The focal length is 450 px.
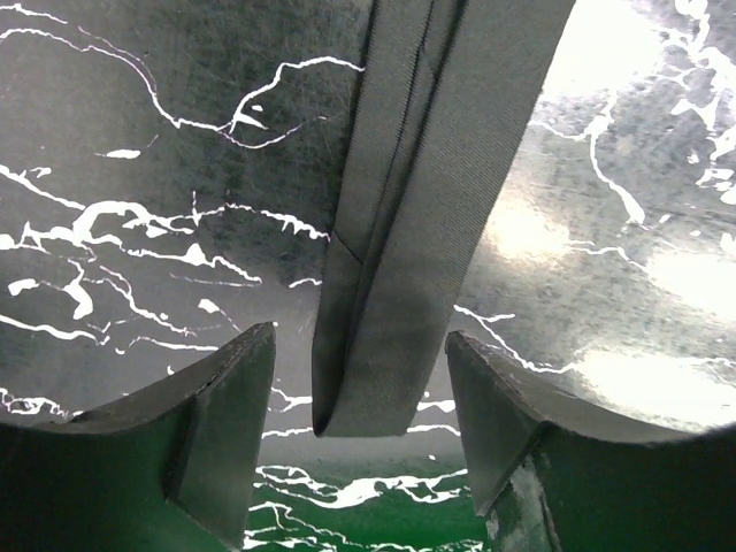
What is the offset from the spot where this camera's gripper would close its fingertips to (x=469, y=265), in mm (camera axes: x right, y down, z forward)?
(38, -25, 12)

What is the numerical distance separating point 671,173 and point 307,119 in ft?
0.394

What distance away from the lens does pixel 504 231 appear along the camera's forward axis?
15.6cm

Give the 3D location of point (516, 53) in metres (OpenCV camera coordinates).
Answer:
(0.043, -0.066, 0.130)

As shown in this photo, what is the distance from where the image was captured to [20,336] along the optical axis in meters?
0.175

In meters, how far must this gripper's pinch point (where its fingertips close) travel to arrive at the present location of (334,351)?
0.031

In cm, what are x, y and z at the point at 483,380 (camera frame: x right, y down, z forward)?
(2.8, 2.4, 10.9)

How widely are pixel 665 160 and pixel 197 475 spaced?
0.530ft

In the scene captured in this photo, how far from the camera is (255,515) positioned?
0.752ft

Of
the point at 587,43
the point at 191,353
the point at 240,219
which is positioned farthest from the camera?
the point at 191,353

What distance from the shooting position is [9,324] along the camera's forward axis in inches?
6.77

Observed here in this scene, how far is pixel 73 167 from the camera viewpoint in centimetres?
14.4

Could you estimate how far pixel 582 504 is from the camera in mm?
60

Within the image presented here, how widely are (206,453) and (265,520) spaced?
0.174 metres

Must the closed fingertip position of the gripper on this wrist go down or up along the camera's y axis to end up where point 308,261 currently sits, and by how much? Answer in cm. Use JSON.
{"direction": "up", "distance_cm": 2.6}

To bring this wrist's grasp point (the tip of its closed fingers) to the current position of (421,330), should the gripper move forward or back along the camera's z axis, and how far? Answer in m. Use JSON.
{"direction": "forward", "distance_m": 0.018}

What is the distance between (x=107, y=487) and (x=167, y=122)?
0.116 m

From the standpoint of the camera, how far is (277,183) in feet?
0.483

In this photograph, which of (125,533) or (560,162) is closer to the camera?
(125,533)

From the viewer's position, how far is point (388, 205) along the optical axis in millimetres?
150

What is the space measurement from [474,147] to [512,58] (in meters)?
0.027

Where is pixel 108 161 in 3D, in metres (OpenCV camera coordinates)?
(-0.084, -0.038, 0.143)

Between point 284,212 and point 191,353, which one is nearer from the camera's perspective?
point 284,212

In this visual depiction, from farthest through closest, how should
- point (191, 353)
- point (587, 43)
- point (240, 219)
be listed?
point (191, 353) → point (240, 219) → point (587, 43)

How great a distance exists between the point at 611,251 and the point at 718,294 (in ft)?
0.164

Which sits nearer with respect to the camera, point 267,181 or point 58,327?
point 267,181

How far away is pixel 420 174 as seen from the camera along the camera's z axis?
0.476 ft
